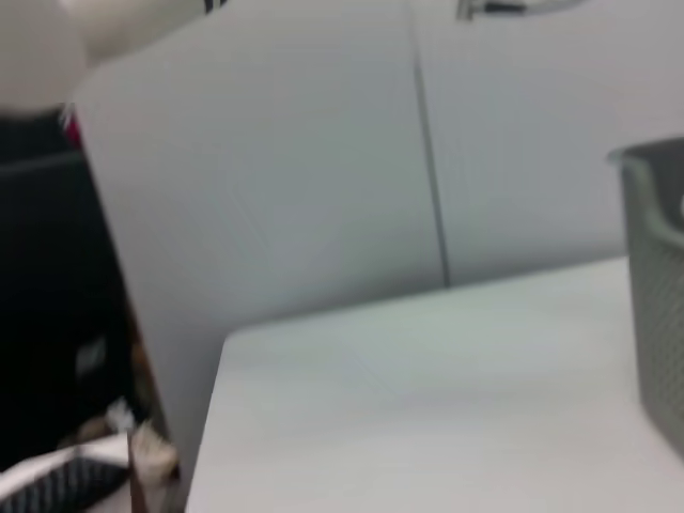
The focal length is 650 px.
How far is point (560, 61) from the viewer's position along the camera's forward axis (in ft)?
2.617

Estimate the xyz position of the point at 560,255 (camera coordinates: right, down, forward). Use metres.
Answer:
(0.285, -0.003, 0.874)

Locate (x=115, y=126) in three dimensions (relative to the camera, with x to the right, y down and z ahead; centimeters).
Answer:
(-28.5, -16.1, 79.9)

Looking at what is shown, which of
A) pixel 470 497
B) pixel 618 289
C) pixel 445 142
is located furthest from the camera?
pixel 445 142

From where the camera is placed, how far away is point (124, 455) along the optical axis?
91.7 cm

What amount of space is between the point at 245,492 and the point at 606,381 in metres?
0.294

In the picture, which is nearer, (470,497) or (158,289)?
(470,497)

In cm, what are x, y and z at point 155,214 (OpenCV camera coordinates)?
(-24.8, -5.6, 83.5)

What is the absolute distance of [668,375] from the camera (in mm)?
423

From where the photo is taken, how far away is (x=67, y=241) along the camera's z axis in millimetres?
919

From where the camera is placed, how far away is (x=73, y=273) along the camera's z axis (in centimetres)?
92.5

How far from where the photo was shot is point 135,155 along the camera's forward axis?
31.93 inches

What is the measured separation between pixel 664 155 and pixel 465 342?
253 mm

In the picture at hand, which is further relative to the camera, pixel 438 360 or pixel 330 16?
pixel 330 16

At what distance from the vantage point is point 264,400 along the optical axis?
1.925ft

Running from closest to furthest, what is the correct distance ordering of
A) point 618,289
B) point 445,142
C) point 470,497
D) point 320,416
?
point 470,497
point 320,416
point 618,289
point 445,142

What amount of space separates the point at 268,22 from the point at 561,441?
0.575 meters

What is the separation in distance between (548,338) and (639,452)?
19.1cm

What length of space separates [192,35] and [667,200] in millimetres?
560

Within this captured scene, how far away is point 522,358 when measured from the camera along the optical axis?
0.583m

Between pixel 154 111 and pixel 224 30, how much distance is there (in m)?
0.131

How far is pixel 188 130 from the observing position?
80.8 cm
